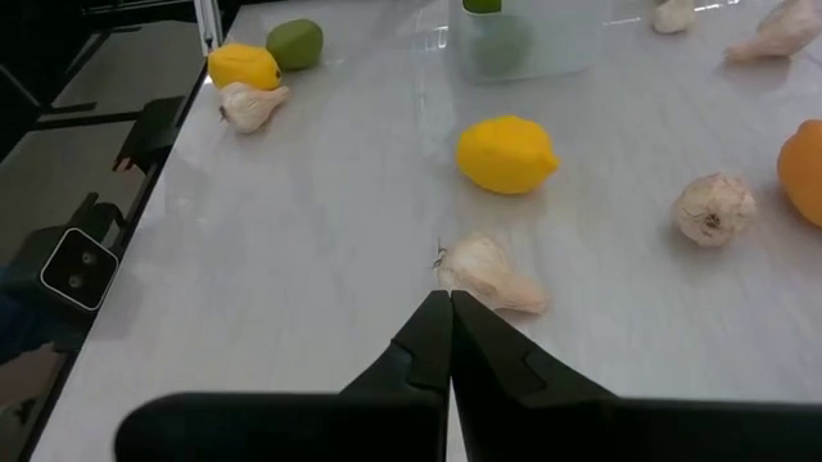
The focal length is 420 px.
the garlic @ (x=495, y=277) lateral displacement: right: 3.2 cm
the garlic @ (x=495, y=277) depth value: 22.1 cm
